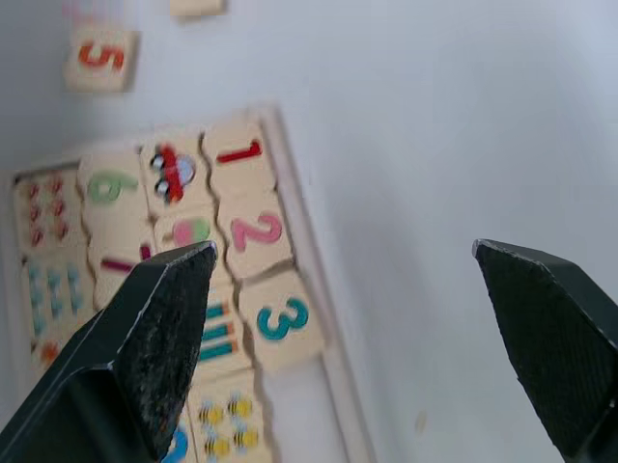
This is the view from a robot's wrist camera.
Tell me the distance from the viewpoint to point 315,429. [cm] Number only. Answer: 15.1
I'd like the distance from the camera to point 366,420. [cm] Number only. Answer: 15.3
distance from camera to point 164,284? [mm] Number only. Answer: 72
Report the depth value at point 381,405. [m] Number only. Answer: 0.155
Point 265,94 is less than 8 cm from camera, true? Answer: no
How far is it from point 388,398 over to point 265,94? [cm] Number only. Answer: 14.8
